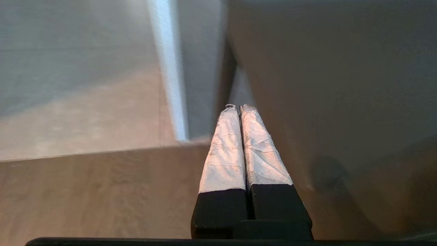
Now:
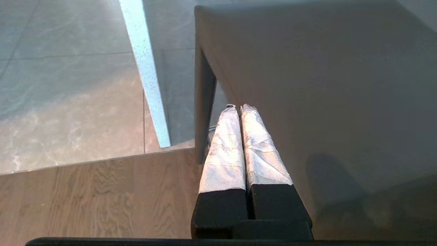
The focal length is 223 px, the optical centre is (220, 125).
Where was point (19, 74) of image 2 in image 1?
[44, 65]
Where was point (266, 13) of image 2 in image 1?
[294, 7]
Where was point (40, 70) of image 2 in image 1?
[64, 61]
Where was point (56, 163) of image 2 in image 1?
[76, 151]
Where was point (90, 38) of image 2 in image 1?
[111, 31]
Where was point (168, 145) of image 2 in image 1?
[183, 138]
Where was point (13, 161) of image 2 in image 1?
[36, 147]
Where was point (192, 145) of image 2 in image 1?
[207, 140]
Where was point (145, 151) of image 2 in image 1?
[161, 143]
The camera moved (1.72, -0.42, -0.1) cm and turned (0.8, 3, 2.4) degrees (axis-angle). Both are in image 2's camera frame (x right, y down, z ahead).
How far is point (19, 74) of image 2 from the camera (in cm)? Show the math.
In image 1: (44, 65)
Lens distortion: small
With the camera's turn undone = (44, 65) rotated by (-0.8, -3, -2.4) degrees = (22, 74)
Shift in x = 22 - 19 = 3 px, too small to triangulate
Estimated depth ≈ 102.8 cm
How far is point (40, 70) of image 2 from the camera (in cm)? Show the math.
In image 1: (64, 61)
Lens distortion: small
With the camera's turn undone = (64, 61) rotated by (-0.8, -3, -2.4) degrees = (44, 69)
Shift in x = 44 - 40 = 4 px, too small to triangulate
Estimated depth ≈ 106.0 cm
